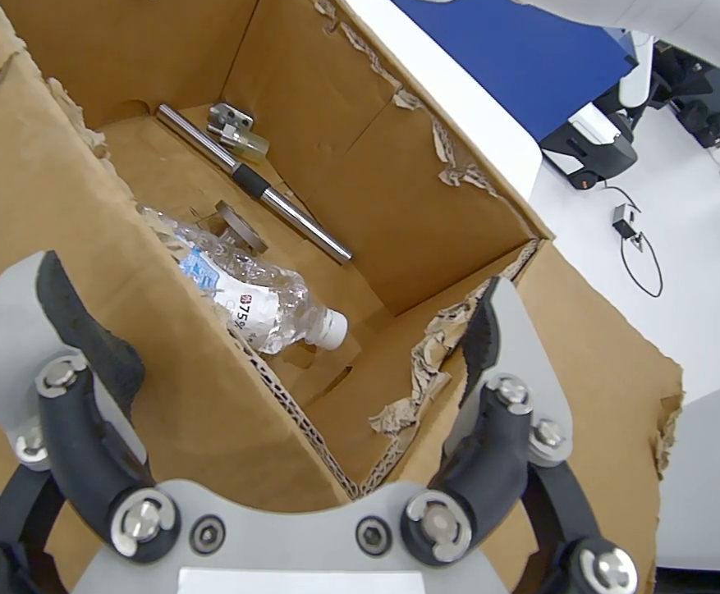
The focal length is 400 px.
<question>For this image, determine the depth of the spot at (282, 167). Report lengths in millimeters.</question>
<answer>Around 378 millimeters</answer>
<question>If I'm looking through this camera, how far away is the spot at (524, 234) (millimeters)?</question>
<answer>Around 291 millimeters</answer>
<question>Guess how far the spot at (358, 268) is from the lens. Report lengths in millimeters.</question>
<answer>Around 383 millimeters</answer>
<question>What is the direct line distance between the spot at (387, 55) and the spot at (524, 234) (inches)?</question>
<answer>Around 6.4 inches</answer>
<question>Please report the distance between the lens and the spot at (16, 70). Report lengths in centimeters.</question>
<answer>Around 11.4 centimeters</answer>
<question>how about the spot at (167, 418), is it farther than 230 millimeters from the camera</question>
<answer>No</answer>
